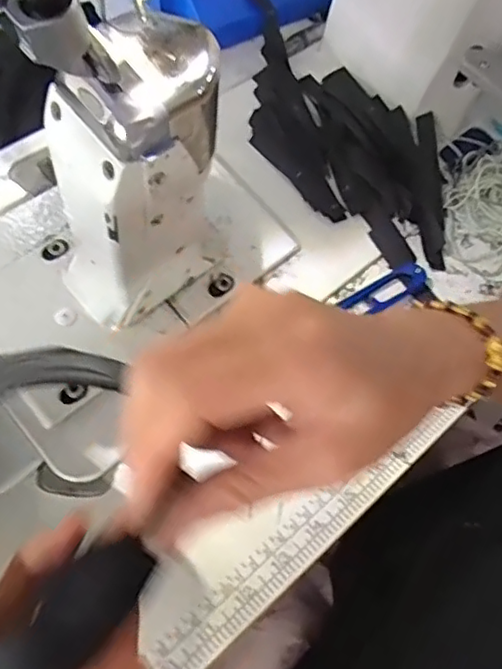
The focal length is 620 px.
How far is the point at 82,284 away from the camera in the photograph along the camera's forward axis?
0.393 metres

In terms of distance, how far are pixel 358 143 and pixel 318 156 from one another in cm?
3.1

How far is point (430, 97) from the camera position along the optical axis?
1.479ft

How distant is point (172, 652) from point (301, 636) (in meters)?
0.196

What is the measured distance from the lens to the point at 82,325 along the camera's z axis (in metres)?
0.389

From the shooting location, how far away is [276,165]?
1.495 feet

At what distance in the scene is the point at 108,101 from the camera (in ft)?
0.813

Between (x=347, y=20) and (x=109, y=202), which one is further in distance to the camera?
(x=347, y=20)

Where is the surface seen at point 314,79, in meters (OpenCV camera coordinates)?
(0.051, -0.206, 0.488)

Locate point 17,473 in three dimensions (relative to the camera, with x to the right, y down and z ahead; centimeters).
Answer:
(-13.3, 7.9, 36.7)

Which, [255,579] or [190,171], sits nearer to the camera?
[190,171]

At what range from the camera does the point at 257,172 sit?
0.451 metres

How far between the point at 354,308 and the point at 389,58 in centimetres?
19.5

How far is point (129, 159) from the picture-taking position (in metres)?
0.260

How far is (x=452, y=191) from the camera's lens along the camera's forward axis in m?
0.458

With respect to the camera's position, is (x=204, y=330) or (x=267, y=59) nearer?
(x=204, y=330)

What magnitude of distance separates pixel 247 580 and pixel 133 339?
156 mm

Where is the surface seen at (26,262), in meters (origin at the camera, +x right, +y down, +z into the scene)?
(-0.143, -0.047, 0.405)

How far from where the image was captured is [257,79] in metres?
0.485

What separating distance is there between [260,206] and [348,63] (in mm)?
157

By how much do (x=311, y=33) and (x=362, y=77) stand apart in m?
0.060

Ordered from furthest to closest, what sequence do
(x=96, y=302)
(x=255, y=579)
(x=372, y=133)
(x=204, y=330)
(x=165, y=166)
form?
(x=372, y=133) > (x=96, y=302) > (x=255, y=579) > (x=165, y=166) > (x=204, y=330)

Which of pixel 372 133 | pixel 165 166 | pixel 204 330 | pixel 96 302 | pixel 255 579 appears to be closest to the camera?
pixel 204 330
